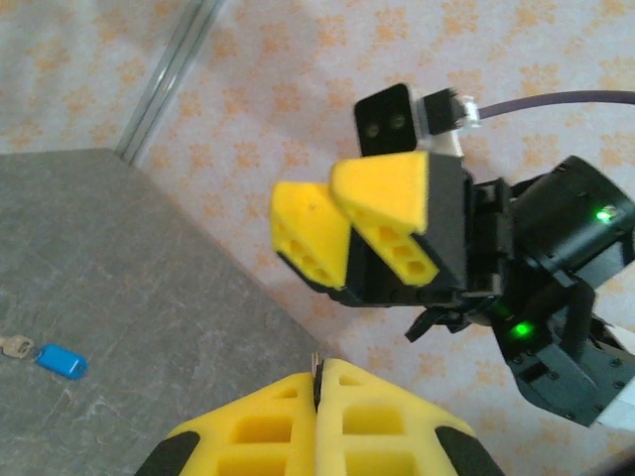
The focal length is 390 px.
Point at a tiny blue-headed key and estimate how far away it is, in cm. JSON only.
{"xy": [54, 357], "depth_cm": 38.8}
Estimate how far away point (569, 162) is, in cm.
23.8
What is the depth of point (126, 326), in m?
0.475
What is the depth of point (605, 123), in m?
0.522
